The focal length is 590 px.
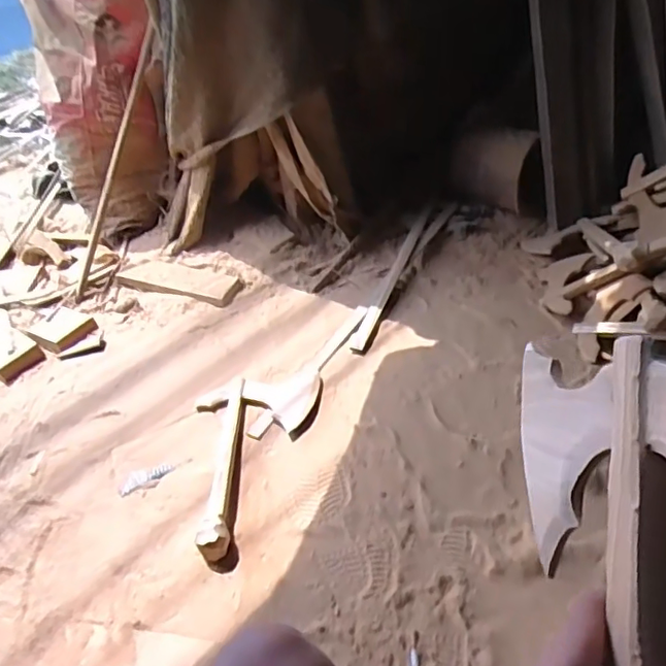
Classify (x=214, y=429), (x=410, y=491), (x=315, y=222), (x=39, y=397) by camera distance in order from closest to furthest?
(x=410, y=491) < (x=214, y=429) < (x=39, y=397) < (x=315, y=222)

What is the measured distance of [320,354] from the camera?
125.5 cm

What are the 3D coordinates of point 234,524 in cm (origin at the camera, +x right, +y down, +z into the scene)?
(-16.2, 31.4, 97.7)

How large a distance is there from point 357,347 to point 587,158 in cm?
80.6

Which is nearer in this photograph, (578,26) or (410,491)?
(410,491)

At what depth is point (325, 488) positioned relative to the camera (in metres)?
1.03

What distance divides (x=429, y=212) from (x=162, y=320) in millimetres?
765

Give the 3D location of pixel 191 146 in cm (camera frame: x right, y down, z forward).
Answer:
(-35.4, -46.5, 146.4)

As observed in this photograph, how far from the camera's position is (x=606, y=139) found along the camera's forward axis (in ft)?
4.98

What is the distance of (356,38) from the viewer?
1.34m

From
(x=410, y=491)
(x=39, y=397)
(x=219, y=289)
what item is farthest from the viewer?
(x=219, y=289)

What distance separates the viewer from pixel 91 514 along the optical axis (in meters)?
1.00

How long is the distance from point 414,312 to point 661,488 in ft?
3.65

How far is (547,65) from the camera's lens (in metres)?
1.32

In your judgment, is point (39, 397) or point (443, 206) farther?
point (443, 206)

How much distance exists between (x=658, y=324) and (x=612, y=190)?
63.0 cm

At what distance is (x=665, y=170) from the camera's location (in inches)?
51.15

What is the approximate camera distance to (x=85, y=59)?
1.36 metres

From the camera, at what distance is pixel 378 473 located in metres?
1.04

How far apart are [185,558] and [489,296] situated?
2.842ft

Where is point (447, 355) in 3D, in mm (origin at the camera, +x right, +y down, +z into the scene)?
(242, 46, 1236)

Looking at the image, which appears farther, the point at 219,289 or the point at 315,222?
the point at 315,222

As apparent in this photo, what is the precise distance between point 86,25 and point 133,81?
14.9cm
